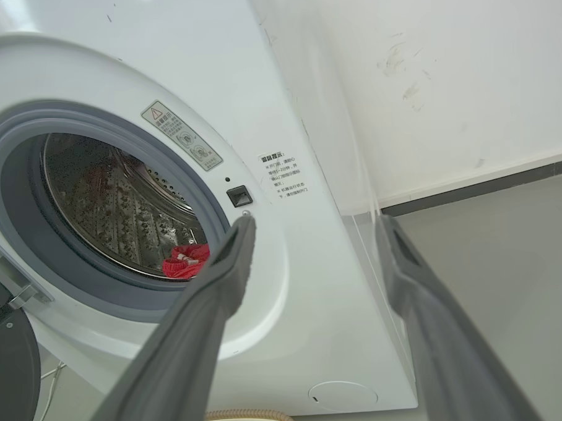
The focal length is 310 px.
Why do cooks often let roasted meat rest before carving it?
Resting helps the meat hold on to more of its juices when it is cut.

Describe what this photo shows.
A gripper's two dark fingers are in front of a white washing machine with its round door open and a red piece of fabric in the drum, beside a white wall and a grey floor.

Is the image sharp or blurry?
It is a little soft, with the fine print hard to read, but the main shapes are clear.

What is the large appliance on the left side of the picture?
A front-loading washing machine

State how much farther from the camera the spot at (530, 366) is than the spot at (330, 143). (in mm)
104 mm

